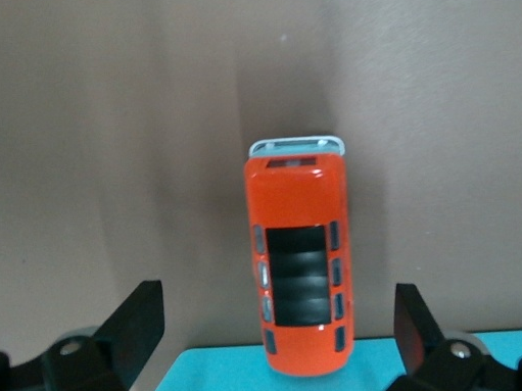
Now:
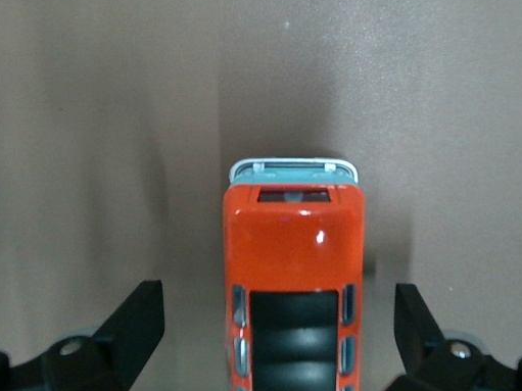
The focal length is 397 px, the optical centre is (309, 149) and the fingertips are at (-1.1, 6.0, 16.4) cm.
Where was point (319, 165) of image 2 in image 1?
[314, 142]
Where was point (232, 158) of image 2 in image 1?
[251, 141]
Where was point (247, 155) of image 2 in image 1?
[262, 137]
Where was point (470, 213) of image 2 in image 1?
[439, 174]
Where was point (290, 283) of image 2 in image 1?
[292, 221]
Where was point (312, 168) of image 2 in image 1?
[308, 144]
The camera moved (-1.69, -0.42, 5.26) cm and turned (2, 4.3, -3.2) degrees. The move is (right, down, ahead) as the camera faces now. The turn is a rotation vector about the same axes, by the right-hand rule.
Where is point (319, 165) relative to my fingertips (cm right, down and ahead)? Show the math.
Match in image 1: (314, 142)
Lens distortion: small
With the camera's turn undone = (314, 142) rotated by (-2, -4.3, 3.2) degrees = (284, 155)
Disparity in x = 284 − 319 = -35 px
Pixels from centre = 284 − 309 = -25 px
Depth = (focal length × move right − pixels from centre × move ahead) ÷ disparity = (397 × (-1.69) − (-25) × 5.26) ÷ (-35) = (-670.93 − (-131.5)) ÷ (-35) = -539.43 ÷ (-35) = 15.4 cm
Right of the camera = (x − centre x) × depth ÷ focal length = (319 − 309) × 15.4 ÷ 397 = 0.4 cm
Down from the camera = (y − centre y) × depth ÷ focal length = (165 − 149) × 15.4 ÷ 397 = 0.6 cm
Offset = (right, down, depth) − fingertips = (0.4, 0.6, 15.4) − (-1.1, 6.0, 16.4) = (1.5, -5.4, -1.0) cm
Between the fingers? no
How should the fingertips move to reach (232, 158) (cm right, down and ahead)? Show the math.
Match in image 1: (251, 141)
Lens distortion: small
With the camera's turn undone = (251, 141) rotated by (-2, -4.3, 3.2) degrees = (220, 151)
Disparity in x = 220 − 232 = -12 px
Pixels from centre = 220 − 309 = -89 px
Depth = (focal length × move right − pixels from centre × move ahead) ÷ disparity = (397 × (-1.69) − (-89) × 5.26) ÷ (-12) = (-670.93 − (-468.14)) ÷ (-12) = -202.79 ÷ (-12) = 16.9 cm
Right of the camera = (x − centre x) × depth ÷ focal length = (232 − 309) × 16.9 ÷ 397 = -3.3 cm
Down from the camera = (y − centre y) × depth ÷ focal length = (158 − 149) × 16.9 ÷ 397 = 0.4 cm
Offset = (right, down, depth) − fingertips = (-3.3, 0.4, 16.9) − (-1.1, 6.0, 16.4) = (-2.2, -5.6, 0.5) cm
Between the fingers? no
